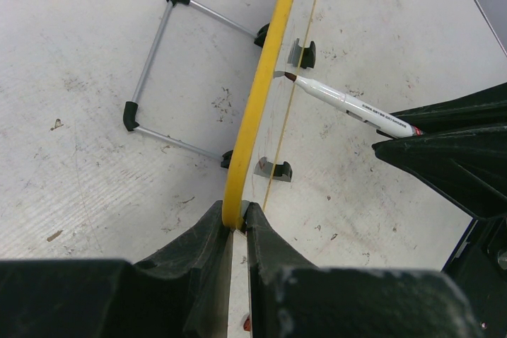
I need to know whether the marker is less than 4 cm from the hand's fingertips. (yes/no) No
